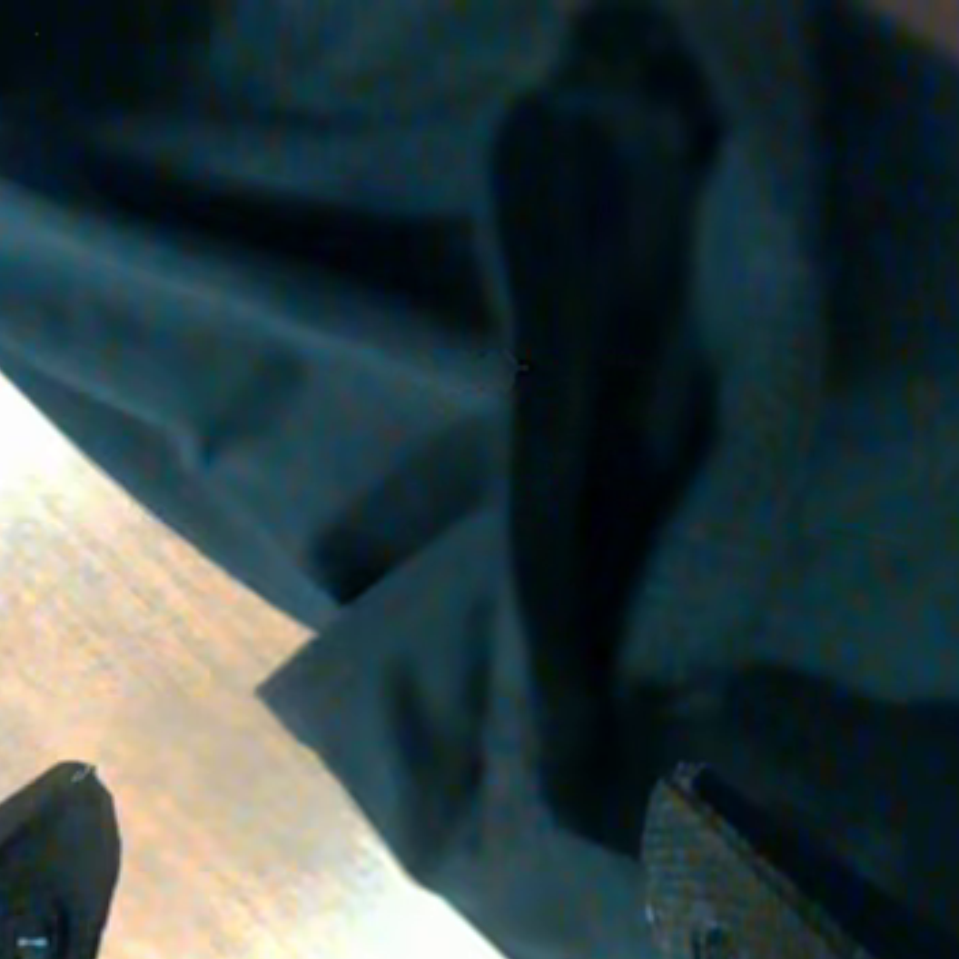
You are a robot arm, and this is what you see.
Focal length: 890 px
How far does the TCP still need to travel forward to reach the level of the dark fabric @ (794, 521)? 4.5 centimeters along the approach axis.
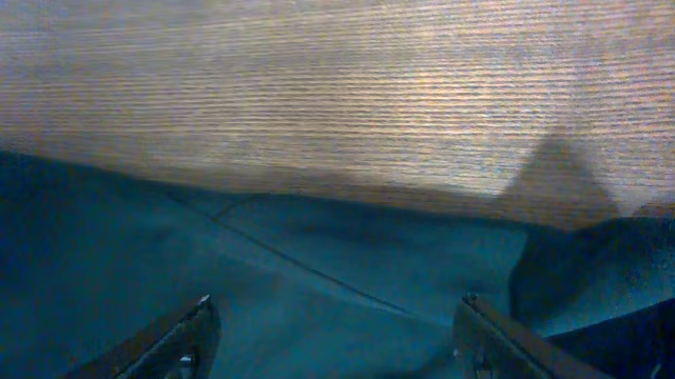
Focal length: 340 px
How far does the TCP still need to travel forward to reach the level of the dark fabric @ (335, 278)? 5.9 centimeters along the approach axis.
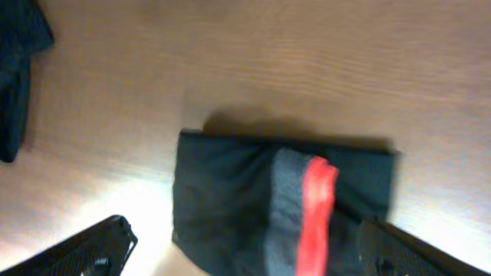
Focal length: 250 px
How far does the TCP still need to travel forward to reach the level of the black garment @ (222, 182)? 15.7 centimeters along the approach axis.
